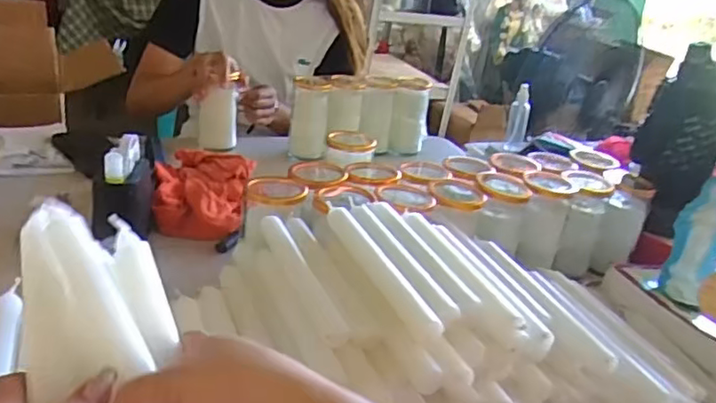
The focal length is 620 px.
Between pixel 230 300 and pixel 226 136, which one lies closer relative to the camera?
pixel 230 300

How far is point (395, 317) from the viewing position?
0.47 metres

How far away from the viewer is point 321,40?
1391 mm

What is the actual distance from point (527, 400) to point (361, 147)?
1.412 feet

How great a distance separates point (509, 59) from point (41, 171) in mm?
1445

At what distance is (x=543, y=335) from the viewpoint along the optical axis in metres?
0.48

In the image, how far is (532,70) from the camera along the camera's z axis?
1.82 m

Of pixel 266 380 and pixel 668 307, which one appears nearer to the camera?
pixel 266 380

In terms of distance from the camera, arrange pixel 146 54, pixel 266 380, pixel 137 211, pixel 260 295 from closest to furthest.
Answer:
pixel 266 380 < pixel 260 295 < pixel 137 211 < pixel 146 54

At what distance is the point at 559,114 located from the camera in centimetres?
182.2

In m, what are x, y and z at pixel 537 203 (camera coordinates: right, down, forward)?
(0.224, 0.003, 0.779)

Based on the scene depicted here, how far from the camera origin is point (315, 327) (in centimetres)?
48.6

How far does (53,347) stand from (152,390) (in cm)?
7.9

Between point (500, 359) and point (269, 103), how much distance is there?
2.694 ft

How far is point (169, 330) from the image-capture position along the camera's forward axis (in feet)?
1.20

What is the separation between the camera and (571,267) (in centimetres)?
85.7

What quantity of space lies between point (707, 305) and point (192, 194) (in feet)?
2.14

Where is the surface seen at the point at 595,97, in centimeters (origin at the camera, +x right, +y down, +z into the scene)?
(71.1, -31.2, 186.0)

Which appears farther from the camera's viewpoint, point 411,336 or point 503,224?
point 503,224

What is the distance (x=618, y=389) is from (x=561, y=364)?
0.05 meters

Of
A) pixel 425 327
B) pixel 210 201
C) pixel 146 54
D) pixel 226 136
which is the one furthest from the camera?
pixel 146 54

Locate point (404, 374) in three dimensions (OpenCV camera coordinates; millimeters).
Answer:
(34, 125, 448)

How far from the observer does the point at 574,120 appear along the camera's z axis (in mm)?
1809
